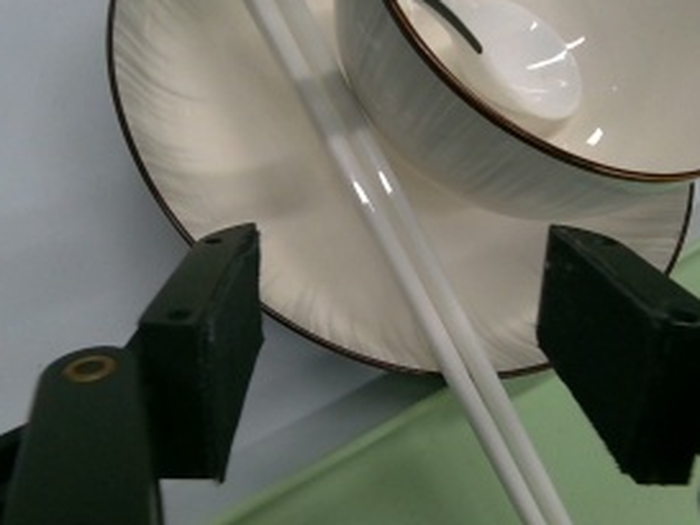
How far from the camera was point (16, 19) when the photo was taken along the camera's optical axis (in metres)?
0.166

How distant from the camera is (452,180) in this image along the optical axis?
13.4cm

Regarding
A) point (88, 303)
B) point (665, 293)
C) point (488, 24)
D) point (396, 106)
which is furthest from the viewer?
point (488, 24)

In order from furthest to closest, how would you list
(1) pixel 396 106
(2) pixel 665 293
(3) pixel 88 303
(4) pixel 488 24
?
(4) pixel 488 24 > (3) pixel 88 303 > (1) pixel 396 106 > (2) pixel 665 293

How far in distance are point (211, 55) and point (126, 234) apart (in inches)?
2.35

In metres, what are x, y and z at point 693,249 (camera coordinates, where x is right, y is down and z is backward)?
(0.122, -0.005, -0.197)

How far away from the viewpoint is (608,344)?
0.084 meters

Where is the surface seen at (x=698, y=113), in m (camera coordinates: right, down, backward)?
(0.094, -0.040, -0.150)

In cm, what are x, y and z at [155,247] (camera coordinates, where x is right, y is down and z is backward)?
(-5.5, -0.4, -15.6)

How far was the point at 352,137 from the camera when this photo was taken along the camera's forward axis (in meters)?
0.142

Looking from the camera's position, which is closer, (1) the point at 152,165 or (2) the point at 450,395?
(1) the point at 152,165

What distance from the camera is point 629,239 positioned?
0.567 ft

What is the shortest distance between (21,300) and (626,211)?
0.178 meters

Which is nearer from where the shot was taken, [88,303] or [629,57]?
[88,303]

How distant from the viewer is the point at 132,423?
6.1 centimetres

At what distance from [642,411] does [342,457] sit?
8.6 cm

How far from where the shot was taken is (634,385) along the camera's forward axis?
3.06 inches

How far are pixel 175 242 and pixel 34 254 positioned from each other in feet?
0.120

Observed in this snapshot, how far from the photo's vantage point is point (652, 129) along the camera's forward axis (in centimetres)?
15.8

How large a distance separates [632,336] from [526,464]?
0.228 feet

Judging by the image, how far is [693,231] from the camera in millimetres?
213

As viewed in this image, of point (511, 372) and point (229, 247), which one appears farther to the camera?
point (511, 372)

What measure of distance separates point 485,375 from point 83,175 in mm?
123
